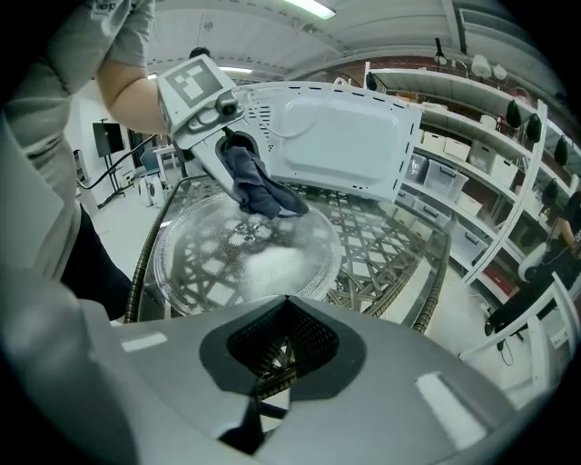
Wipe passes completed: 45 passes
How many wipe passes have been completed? 45 passes
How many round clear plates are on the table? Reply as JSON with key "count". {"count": 1}
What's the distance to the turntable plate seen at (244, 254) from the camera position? 175 mm
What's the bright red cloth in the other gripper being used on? The cloth is dark blue-grey, not red.
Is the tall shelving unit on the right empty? No
